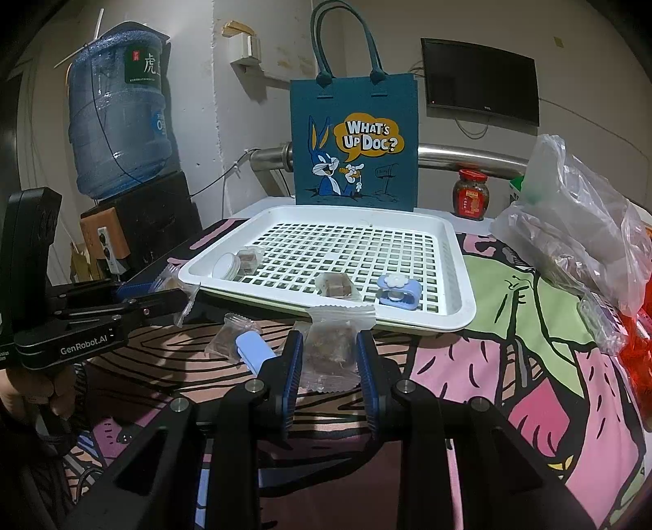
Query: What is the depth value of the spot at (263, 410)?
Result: Around 0.068 metres.
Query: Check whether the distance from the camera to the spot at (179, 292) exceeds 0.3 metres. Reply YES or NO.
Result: NO.
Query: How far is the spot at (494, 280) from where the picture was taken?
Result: Depth: 0.267 metres.
